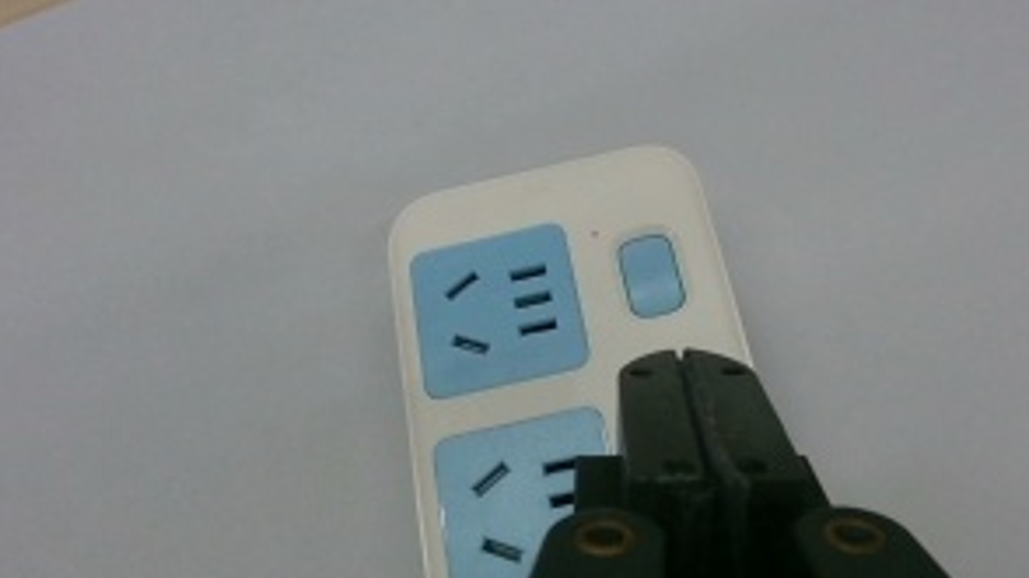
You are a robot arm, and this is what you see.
direct distance the blue rocker switch seen at (x=652, y=271)–the blue sockets seen at (x=502, y=310) (metres): 0.033
object width the blue rocker switch (metres): 0.012
